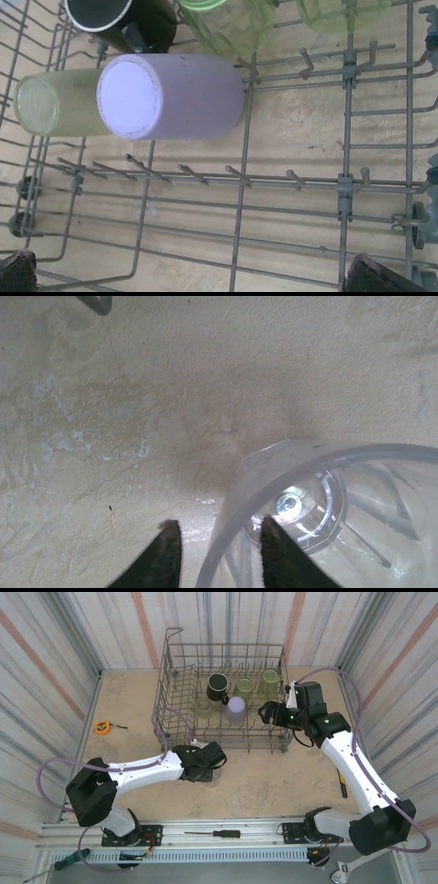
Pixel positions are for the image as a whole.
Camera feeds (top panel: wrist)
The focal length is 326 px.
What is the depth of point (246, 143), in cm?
31.1
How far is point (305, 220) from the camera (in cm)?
30.3
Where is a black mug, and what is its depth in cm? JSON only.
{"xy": [112, 3], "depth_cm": 29.8}
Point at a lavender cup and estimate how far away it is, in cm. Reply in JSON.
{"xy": [173, 96], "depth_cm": 22.8}
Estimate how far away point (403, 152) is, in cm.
28.0
